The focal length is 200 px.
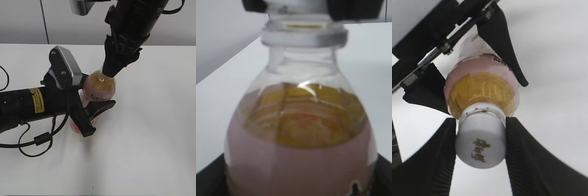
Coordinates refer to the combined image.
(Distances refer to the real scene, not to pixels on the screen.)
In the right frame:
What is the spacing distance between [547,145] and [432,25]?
265mm

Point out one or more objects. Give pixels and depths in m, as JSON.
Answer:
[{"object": "cap", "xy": [481, 143], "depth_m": 0.109}]

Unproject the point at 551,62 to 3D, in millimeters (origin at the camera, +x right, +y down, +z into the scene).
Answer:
(99, -56, 324)

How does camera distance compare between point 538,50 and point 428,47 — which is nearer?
point 428,47

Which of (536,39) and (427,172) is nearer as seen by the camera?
(427,172)

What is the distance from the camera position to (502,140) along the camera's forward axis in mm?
108

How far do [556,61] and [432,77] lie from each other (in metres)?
0.212

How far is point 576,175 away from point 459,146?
6.3 cm

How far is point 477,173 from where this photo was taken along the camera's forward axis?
0.333m

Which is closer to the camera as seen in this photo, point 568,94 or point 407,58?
point 407,58

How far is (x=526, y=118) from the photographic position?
0.330m

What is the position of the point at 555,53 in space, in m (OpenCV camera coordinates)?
(0.104, -0.070, 0.323)

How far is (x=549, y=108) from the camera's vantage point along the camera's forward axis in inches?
12.98

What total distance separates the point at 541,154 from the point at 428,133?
0.275 meters

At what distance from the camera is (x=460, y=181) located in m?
0.333

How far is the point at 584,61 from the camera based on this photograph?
326 mm

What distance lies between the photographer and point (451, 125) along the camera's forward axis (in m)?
0.105

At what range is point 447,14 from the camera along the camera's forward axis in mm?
148
